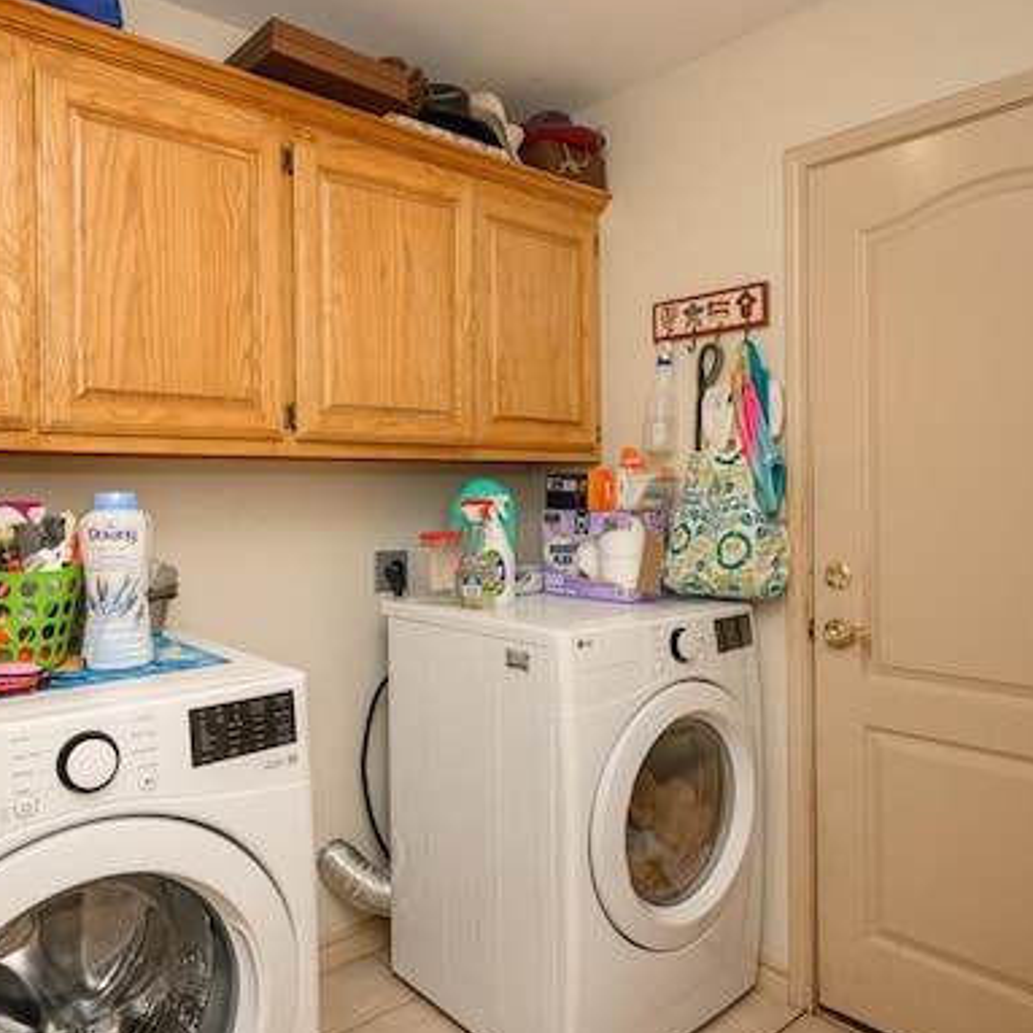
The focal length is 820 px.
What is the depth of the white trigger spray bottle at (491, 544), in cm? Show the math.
Edge pixels: (483, 497), (496, 605)
Real span ≈ 25.6 cm
Span in the image = √((496 − 483)² + (605 − 497)²) = 109 px
Depth = focal length × real span ÷ span in the image = 820 × 25.6 ÷ 109 = 192.6 cm
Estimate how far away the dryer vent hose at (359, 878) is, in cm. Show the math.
Edge pixels: (318, 854), (392, 910)
Real span ≈ 24.3 cm
Span in the image = √((392 − 318)² + (910 − 854)²) = 93 px
Depth = focal length × real span ÷ span in the image = 820 × 24.3 ÷ 93 = 214.3 cm
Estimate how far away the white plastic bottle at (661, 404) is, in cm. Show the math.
Edge pixels: (661, 346), (661, 463)
Real span ≈ 31.6 cm
Span in the image = 463 − 346 = 117 px
Depth = focal length × real span ÷ span in the image = 820 × 31.6 ÷ 117 = 221.5 cm
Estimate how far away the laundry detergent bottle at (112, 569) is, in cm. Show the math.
Edge pixels: (114, 491), (118, 671)
Real span ≈ 28.8 cm
Span in the image = √((118 − 114)² + (671 − 491)²) = 180 px
Depth = focal length × real span ÷ span in the image = 820 × 28.8 ÷ 180 = 131.2 cm
